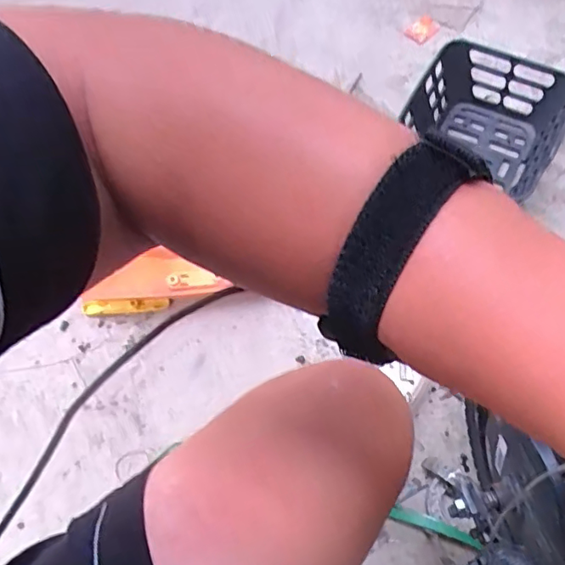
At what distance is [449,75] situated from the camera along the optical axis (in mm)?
1127

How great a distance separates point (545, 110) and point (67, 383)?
1021 millimetres

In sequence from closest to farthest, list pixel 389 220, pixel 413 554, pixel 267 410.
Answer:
pixel 389 220 < pixel 267 410 < pixel 413 554

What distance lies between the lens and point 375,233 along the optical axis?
175mm

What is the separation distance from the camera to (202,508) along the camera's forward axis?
31.1 centimetres

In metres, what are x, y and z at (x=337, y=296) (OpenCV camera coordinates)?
(0.020, 0.006, 0.192)

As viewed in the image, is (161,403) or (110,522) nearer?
(110,522)

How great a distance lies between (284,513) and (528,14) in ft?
4.478

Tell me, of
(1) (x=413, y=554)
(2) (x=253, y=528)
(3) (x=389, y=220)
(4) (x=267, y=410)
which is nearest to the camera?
(3) (x=389, y=220)

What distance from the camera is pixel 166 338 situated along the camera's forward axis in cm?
96.6

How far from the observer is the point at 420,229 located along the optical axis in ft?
0.562

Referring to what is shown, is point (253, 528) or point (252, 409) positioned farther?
point (252, 409)

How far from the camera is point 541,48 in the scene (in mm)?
1238

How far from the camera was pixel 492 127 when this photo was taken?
1.114 meters

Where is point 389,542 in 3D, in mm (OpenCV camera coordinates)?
(158, 390, 750)

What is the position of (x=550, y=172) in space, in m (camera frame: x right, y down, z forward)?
(0.531, -0.217, 1.038)

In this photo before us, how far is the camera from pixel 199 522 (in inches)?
12.12

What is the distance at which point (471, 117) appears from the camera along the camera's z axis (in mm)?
1137

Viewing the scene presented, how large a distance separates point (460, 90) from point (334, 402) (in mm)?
1000

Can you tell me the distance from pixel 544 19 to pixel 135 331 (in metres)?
1.138

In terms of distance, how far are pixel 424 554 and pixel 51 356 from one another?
692 millimetres

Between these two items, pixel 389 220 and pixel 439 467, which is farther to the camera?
pixel 439 467

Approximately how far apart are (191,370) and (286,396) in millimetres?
590
